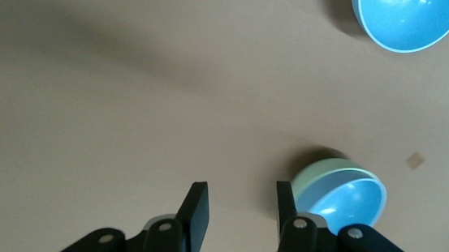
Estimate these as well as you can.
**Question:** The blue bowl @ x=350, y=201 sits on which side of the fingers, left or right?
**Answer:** right

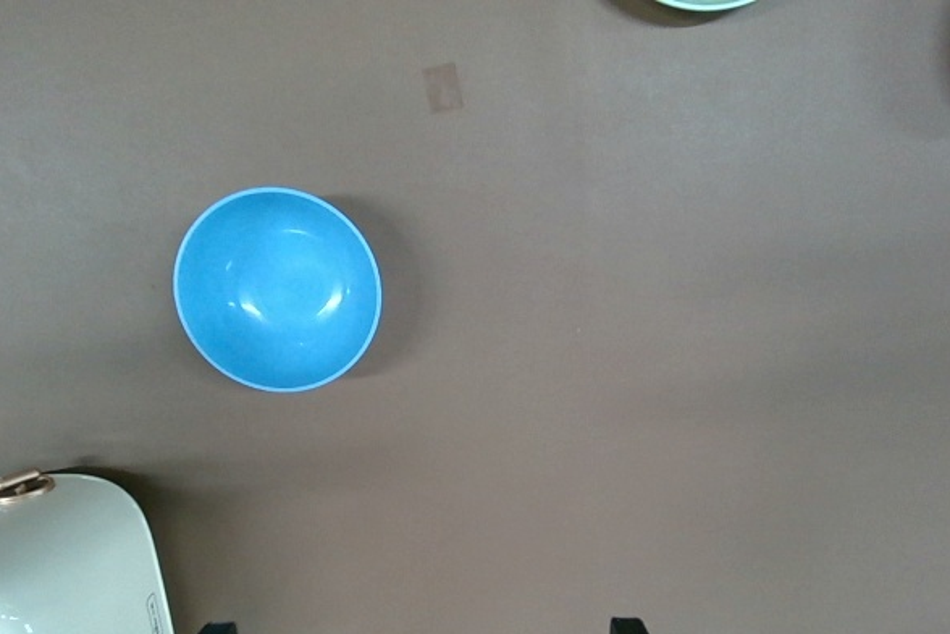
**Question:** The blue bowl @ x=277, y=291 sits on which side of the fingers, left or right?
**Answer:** left

